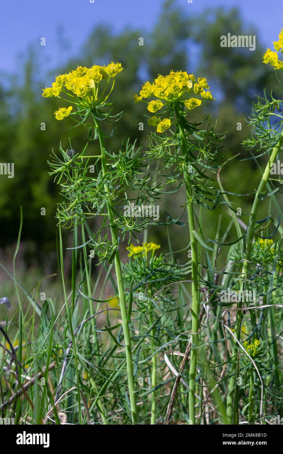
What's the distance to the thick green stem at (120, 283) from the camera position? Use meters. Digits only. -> 0.404
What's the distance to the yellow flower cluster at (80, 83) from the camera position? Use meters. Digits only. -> 0.390
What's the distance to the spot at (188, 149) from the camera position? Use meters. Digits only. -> 0.407
